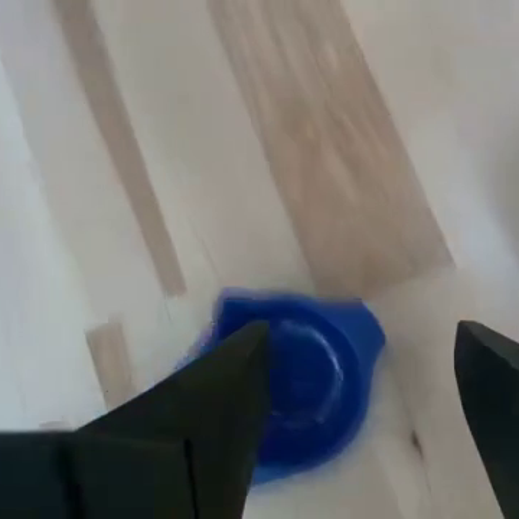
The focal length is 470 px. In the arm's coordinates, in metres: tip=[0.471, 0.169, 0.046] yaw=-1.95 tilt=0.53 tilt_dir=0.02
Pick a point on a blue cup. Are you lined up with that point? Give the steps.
Blue cup: at (326, 332)
Where the gripper would land: (382, 336)
Gap right in the picture ≈ -0.014 m
Gap up in the picture ≈ 0.002 m
Picture right, in the arm's axes = (cos(yaw), sin(yaw)) = (cos(-1.95), sin(-1.95)) = (-0.370, -0.929)
Picture up, in the arm's axes = (-sin(yaw), cos(yaw)) = (0.929, -0.370)
Move = gap right * picture right + gap up * picture up = -0.014 * (-0.370, -0.929) + 0.002 * (0.929, -0.370) = (0.007, 0.012) m
Target = tip + move = (0.471, 0.169) + (0.007, 0.012) = (0.478, 0.181) m
Distance to move = sqrt(0.007^2 + 0.012^2) = 0.014 m
Lined up (within 0.02 m)? 0.014 < 0.02, so yes
